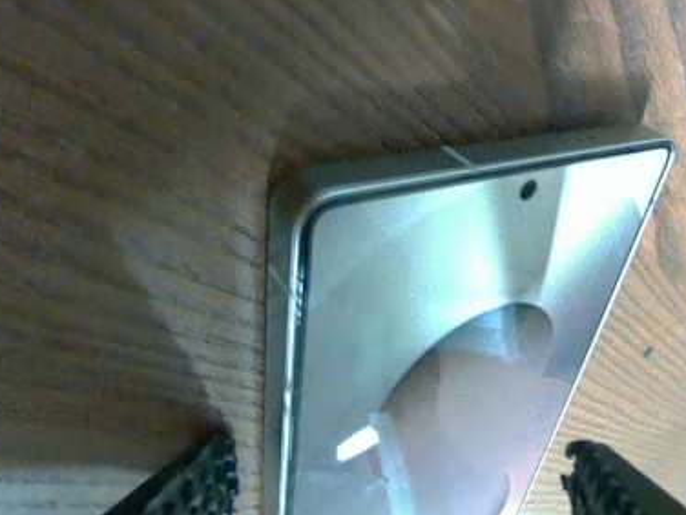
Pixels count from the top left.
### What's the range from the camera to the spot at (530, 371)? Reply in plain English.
From where the picture was taken, the spot at (530, 371) is about 4.8 in away.

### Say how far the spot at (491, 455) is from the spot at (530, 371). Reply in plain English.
Taking depth into account, the spot at (491, 455) and the spot at (530, 371) are 1.1 in apart.

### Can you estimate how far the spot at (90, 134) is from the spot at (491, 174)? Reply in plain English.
As the crow flies, the spot at (491, 174) to the spot at (90, 134) is 2.0 in.

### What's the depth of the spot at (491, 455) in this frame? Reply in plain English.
Seen from the camera, the spot at (491, 455) lies at a depth of 5.4 in.

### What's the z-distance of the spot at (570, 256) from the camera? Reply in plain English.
The distance between the camera and the spot at (570, 256) comes out to 4.1 in.

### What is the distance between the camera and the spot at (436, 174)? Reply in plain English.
The z-distance from the camera to the spot at (436, 174) is 3.1 in.

